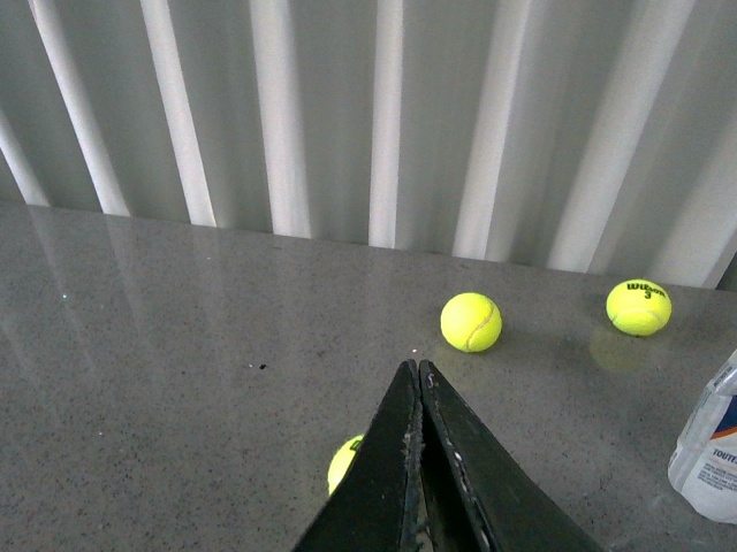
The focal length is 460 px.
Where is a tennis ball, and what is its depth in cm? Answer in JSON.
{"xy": [469, 316], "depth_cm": 49.4}
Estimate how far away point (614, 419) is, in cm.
45.2
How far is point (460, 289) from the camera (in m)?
0.634
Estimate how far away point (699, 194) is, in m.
0.594
